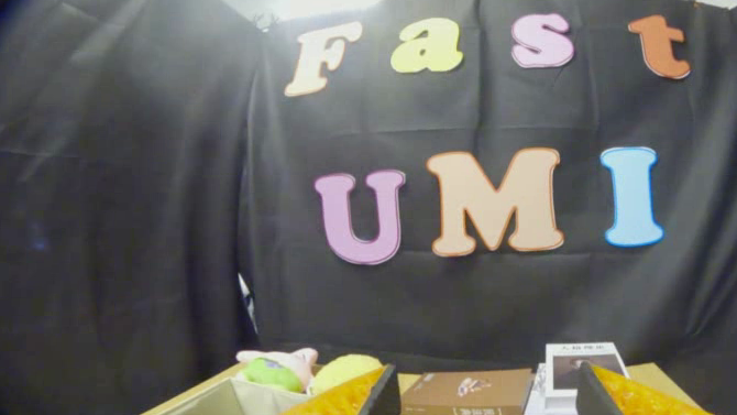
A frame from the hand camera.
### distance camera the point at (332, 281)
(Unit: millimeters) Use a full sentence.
Looking through the camera, the point at (332, 281) is about 1134 mm away.

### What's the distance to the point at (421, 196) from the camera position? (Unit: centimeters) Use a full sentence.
The point at (421, 196) lies at roughly 101.8 cm from the camera.

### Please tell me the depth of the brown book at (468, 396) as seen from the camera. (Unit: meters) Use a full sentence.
In this image, the depth of the brown book at (468, 396) is roughly 0.587 m.

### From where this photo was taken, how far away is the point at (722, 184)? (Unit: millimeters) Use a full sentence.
In camera coordinates, the point at (722, 184) has a depth of 580 mm.

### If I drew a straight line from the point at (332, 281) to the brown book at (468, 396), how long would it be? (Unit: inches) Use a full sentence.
The direct distance between the point at (332, 281) and the brown book at (468, 396) works out to 25.1 in.

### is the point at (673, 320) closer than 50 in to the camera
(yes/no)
Yes

